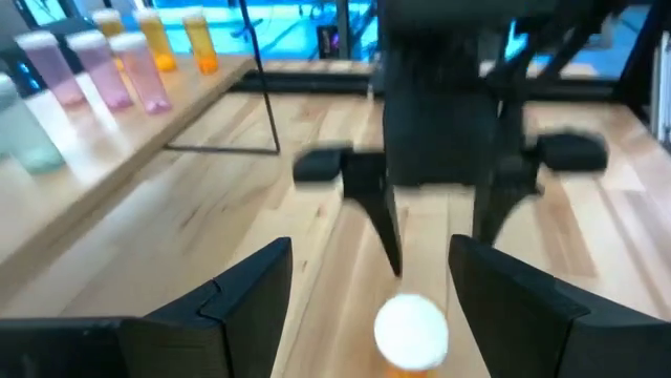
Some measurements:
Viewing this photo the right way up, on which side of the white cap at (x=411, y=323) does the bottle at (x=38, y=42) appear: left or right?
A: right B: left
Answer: B
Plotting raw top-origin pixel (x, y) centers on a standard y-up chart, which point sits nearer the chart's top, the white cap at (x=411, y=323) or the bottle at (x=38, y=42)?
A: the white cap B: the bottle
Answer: A
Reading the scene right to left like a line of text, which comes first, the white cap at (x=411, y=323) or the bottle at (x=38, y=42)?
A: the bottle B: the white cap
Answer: B
